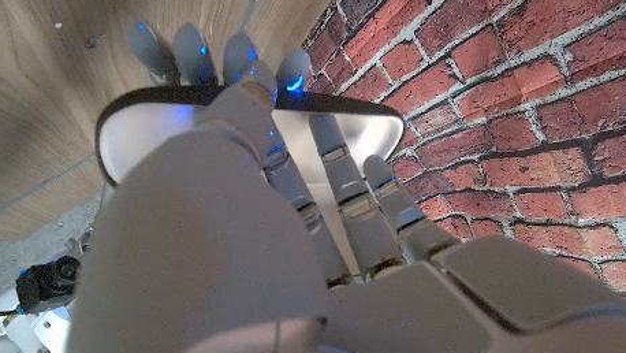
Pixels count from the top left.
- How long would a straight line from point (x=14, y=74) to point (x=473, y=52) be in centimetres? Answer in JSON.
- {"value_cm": 61.4}
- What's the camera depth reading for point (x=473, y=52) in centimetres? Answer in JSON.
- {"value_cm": 55.5}
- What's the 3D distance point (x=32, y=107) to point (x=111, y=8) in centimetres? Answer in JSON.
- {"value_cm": 13.0}
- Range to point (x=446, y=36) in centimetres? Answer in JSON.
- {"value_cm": 57.2}
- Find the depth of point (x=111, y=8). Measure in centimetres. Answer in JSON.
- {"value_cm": 27.5}
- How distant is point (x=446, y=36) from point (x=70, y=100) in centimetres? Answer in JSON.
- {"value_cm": 57.3}
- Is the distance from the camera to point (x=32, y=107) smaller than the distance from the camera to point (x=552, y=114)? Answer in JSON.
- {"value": true}
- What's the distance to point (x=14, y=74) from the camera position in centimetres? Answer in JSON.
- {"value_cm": 25.5}
